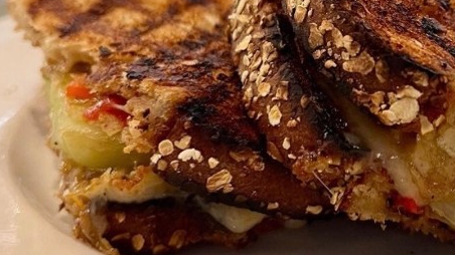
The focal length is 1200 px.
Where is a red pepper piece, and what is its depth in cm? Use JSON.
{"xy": [109, 108], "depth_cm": 33.6}
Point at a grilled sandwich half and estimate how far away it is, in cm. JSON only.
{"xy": [153, 100], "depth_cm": 33.3}
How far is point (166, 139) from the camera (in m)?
0.330
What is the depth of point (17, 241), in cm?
31.9
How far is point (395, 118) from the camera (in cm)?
31.9
